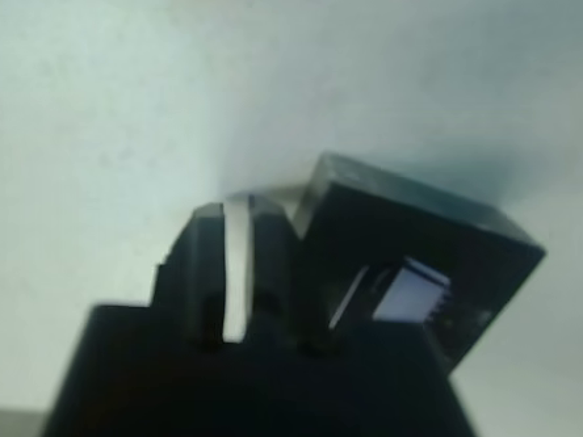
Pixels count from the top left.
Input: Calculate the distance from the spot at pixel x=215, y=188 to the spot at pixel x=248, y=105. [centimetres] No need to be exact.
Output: 3cm
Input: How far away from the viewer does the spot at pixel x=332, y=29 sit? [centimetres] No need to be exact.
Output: 10cm
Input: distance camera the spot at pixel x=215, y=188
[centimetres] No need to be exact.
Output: 12cm
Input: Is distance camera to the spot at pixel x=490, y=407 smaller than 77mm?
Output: No
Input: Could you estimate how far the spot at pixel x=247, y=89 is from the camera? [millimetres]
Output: 107mm
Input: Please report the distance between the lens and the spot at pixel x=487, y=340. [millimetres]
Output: 136mm
